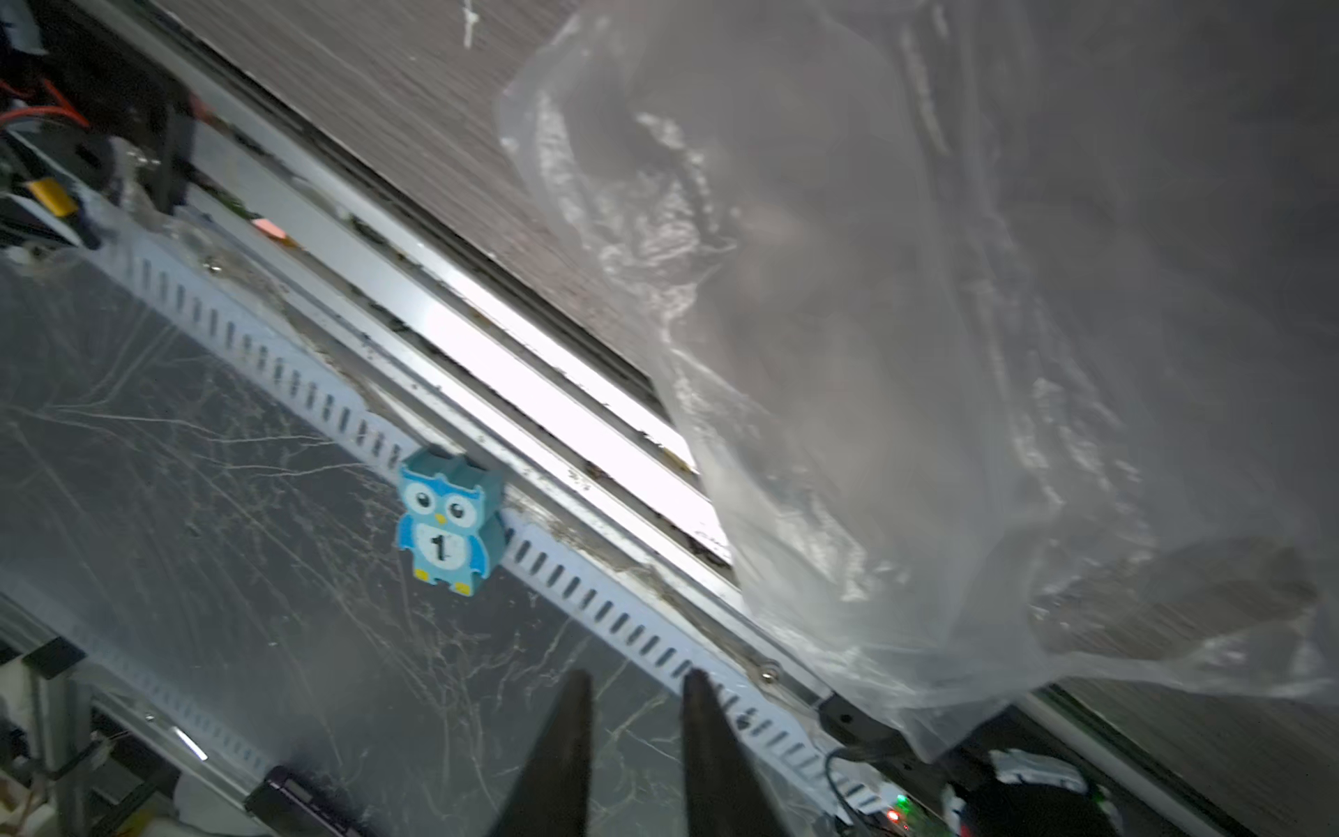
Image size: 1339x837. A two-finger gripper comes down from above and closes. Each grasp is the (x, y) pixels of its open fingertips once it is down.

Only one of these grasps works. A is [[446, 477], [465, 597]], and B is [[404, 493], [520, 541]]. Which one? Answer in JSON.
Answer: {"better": "B", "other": "finger_hits_object"}

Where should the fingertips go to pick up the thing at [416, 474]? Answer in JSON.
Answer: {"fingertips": [[395, 485], [522, 520]]}

